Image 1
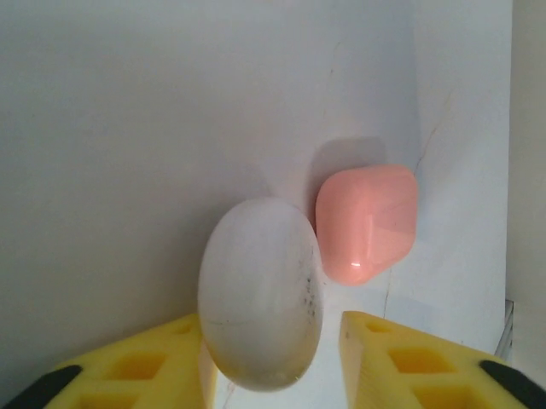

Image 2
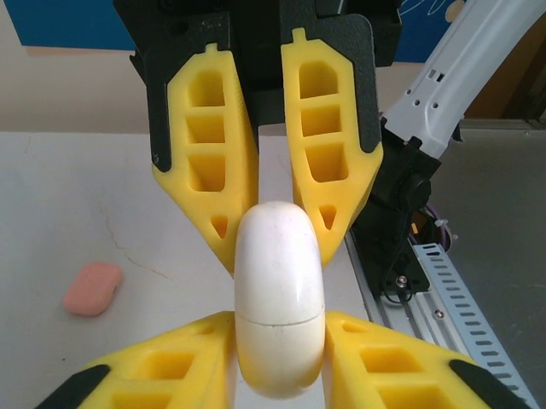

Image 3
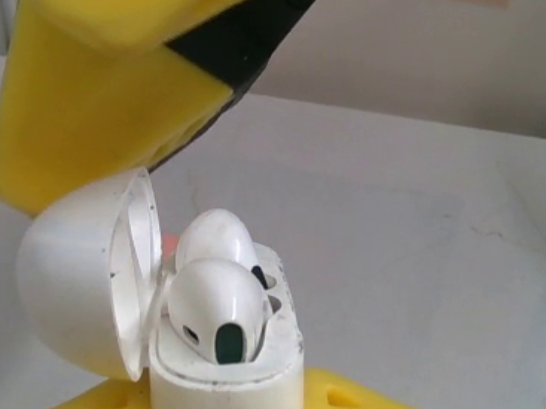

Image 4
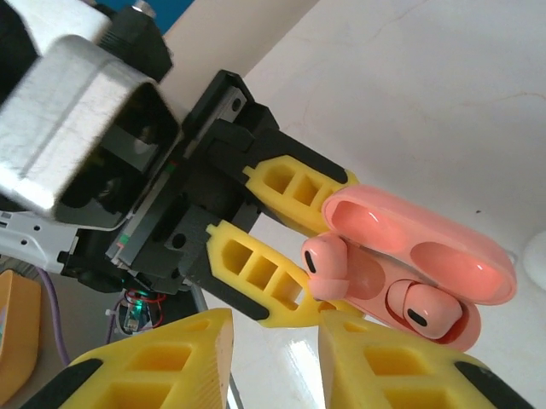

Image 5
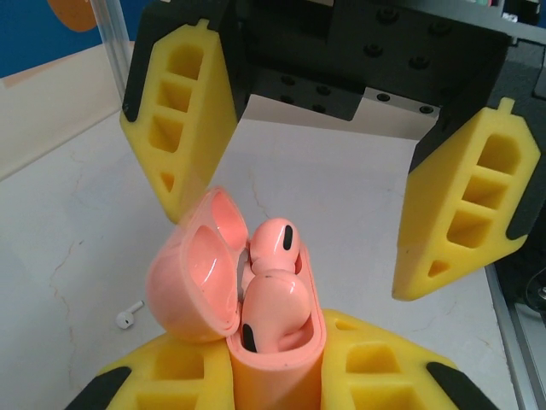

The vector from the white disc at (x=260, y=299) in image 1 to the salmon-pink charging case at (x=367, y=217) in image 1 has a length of 64 mm.
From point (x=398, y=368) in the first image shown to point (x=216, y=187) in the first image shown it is 62 mm.
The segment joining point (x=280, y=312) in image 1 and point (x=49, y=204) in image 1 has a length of 51 mm.
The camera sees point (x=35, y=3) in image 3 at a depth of 66 mm.
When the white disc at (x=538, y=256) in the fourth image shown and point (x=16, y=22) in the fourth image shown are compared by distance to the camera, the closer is point (x=16, y=22) in the fourth image shown.
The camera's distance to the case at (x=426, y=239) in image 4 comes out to 98 mm.
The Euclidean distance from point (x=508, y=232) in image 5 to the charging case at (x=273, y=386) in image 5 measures 79 mm.
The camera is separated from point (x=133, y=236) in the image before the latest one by 131 mm.
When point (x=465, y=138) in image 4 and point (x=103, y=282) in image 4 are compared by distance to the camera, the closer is point (x=465, y=138) in image 4.
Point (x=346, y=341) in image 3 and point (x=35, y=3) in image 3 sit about 321 mm from each other.
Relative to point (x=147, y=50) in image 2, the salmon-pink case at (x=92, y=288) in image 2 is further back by 245 mm.
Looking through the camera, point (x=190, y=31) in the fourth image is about 594 mm away.
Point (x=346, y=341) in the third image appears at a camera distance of 361 mm.
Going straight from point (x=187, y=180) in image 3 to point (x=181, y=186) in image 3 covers 12 mm.
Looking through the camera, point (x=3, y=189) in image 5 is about 513 mm away.
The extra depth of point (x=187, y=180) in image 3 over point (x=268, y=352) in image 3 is 436 mm.
